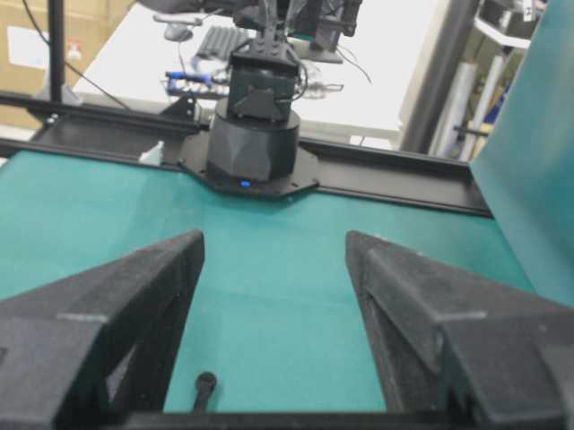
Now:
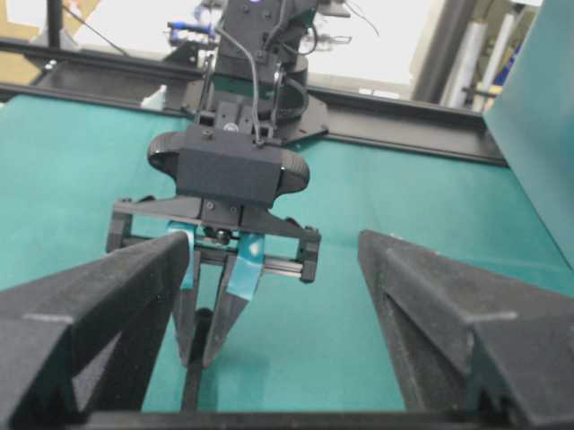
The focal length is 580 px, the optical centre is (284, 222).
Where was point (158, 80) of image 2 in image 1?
[156, 134]
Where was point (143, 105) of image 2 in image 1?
[141, 160]
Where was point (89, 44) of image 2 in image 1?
[89, 96]
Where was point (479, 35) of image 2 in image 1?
[470, 75]
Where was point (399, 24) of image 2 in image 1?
[391, 66]
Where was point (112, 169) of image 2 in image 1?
[111, 226]
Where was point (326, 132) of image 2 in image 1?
[317, 185]
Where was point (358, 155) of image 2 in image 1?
[348, 208]
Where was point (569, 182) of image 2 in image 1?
[549, 236]
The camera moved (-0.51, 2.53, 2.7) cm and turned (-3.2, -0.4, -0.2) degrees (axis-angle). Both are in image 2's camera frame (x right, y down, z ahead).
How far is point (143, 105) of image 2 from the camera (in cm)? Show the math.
Same point in image 1: (141, 160)
Lens distortion: small
Corrected for the turn = (141, 160) rotated by (3.2, 0.4, 0.2) degrees = (144, 127)
Parallax in y = 127 - 105 = 22 px
Pixels from centre = 127 - 222 = -95 px
Depth = (focal length * move down - pixels from centre * move ahead) / parallax = (580 * 2.53 - (-95) * 2.7) / 22 = (1467.4 - (-256.5)) / 22 = 1723.9 / 22 = 78.4 cm
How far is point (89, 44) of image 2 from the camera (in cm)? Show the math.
Same point in image 1: (89, 96)
Lens distortion: small
Corrected for the turn = (89, 96) rotated by (3.2, 0.4, 0.2) degrees = (91, 61)
Parallax in y = 61 - 44 = 17 px
Pixels from centre = 61 - 222 = -161 px
Depth = (focal length * move down - pixels from centre * move ahead) / parallax = (580 * 2.53 - (-161) * 2.7) / 17 = (1467.4 - (-434.7)) / 17 = 1902.1 / 17 = 111.9 cm
